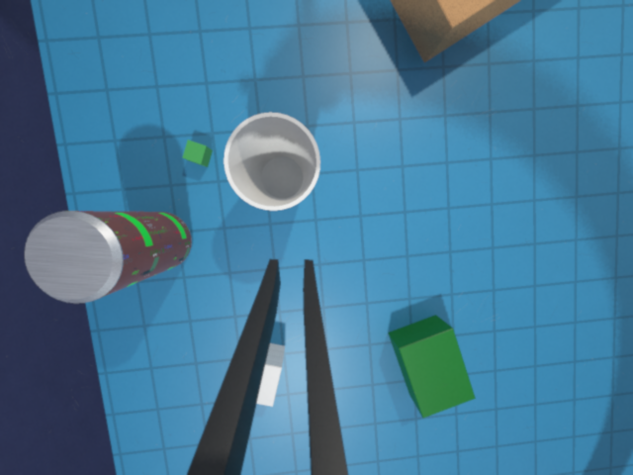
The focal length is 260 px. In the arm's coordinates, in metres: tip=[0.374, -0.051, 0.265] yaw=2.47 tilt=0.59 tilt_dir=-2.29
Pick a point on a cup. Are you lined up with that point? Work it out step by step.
Cup: at (272, 161)
Where the gripper would land: (299, 237)
Gap right in the image ~ -0.031 m
Gap up in the image ~ 0.086 m
Image right, in the arm's axes = (cos(yaw), sin(yaw)) = (cos(2.47), sin(2.47)) = (-0.783, 0.622)
Image up, in the arm's axes = (-sin(yaw), cos(yaw)) = (-0.622, -0.783)
Move = gap right * image right + gap up * image up = -0.031 * (-0.783, 0.622) + 0.086 * (-0.622, -0.783) = (-0.029, -0.087) m
Goal = tip + move = (0.374, -0.051) + (-0.029, -0.087) = (0.345, -0.138) m
Distance to move = sqrt((-0.029)**2 + (-0.087)**2) = 0.092 m
Lined up (within 0.02 m)? 0.092 >= 0.02, so no
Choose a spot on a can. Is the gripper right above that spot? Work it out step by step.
Can: at (103, 251)
Where the gripper would land: (299, 237)
Gap right in the image ~ -0.134 m
Gap up in the image ~ 0.000 m
Image right, in the arm's axes = (cos(yaw), sin(yaw)) = (cos(2.47), sin(2.47)) = (-0.783, 0.622)
Image up, in the arm's axes = (-sin(yaw), cos(yaw)) = (-0.622, -0.783)
Move = gap right * image right + gap up * image up = -0.134 * (-0.783, 0.622) + 0.000 * (-0.622, -0.783) = (0.105, -0.083) m
Goal = tip + move = (0.374, -0.051) + (0.105, -0.083) = (0.479, -0.134) m
Distance to move = sqrt(0.105**2 + (-0.083)**2) = 0.134 m
Lined up (within 0.02 m)? 0.134 >= 0.02, so no
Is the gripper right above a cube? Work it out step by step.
Cube: at (197, 153)
Where the gripper would land: (299, 237)
Gap right in the image ~ -0.109 m
Gap up in the image ~ 0.089 m
Image right, in the arm's axes = (cos(yaw), sin(yaw)) = (cos(2.47), sin(2.47)) = (-0.783, 0.622)
Image up, in the arm's axes = (-sin(yaw), cos(yaw)) = (-0.622, -0.783)
Move = gap right * image right + gap up * image up = -0.109 * (-0.783, 0.622) + 0.089 * (-0.622, -0.783) = (0.030, -0.137) m
Goal = tip + move = (0.374, -0.051) + (0.030, -0.137) = (0.404, -0.188) m
Distance to move = sqrt(0.030**2 + (-0.137)**2) = 0.140 m
Lined up (within 0.02 m)? 0.140 >= 0.02, so no
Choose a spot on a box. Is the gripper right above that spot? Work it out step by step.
Box: at (431, 365)
Where the gripper would land: (299, 237)
Gap right in the image ~ 0.148 m
Gap up in the image ~ -0.138 m
Image right, in the arm's axes = (cos(yaw), sin(yaw)) = (cos(2.47), sin(2.47)) = (-0.783, 0.622)
Image up, in the arm's axes = (-sin(yaw), cos(yaw)) = (-0.622, -0.783)
Move = gap right * image right + gap up * image up = 0.148 * (-0.783, 0.622) + (-0.138) * (-0.622, -0.783) = (-0.030, 0.200) m
Goal = tip + move = (0.374, -0.051) + (-0.030, 0.200) = (0.344, 0.149) m
Distance to move = sqrt((-0.030)**2 + 0.200**2) = 0.202 m
Lined up (within 0.02 m)? 0.202 >= 0.02, so no
